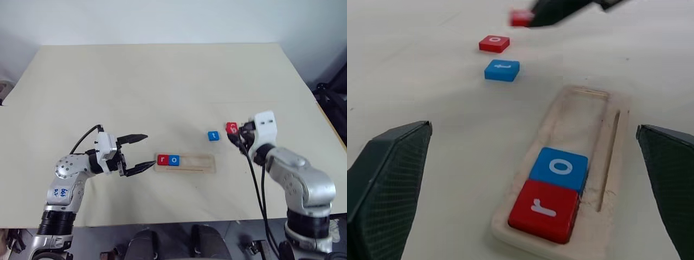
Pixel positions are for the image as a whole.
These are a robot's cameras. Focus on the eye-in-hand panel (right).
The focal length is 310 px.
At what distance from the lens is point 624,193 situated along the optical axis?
0.20 meters

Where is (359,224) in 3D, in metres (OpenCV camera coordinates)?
(-0.030, 0.018, 0.058)

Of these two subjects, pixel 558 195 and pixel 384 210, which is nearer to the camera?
pixel 384 210

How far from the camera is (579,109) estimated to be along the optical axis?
25.1 cm

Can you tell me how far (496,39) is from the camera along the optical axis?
376 mm

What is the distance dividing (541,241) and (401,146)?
10.1 centimetres

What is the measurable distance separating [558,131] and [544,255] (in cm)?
9.9

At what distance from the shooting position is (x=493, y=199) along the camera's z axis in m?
0.19

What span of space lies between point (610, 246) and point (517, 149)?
0.09 metres

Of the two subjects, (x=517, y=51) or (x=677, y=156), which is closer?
(x=677, y=156)

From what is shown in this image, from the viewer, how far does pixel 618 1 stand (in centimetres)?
25.6

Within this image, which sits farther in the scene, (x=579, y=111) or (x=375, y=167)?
(x=579, y=111)

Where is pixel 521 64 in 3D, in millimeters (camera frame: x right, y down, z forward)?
(1, -73, 338)

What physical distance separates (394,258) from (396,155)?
0.02 m

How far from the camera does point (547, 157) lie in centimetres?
18.9

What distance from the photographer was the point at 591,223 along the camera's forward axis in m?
0.16

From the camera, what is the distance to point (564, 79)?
1.003ft

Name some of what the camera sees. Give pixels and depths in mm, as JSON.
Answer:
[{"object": "wooden tray", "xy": [591, 159], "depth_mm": 201}]
